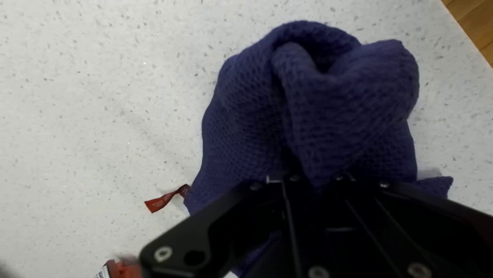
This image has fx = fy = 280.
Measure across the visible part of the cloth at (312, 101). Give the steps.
Actual span ≈ 7.3 cm
Edge pixels: (307, 22), (318, 187)
Span in pixels = √((318 − 307)² + (187 − 22)²) = 165 px
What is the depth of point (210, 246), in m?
0.090
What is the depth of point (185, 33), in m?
0.181
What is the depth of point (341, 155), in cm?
11.5
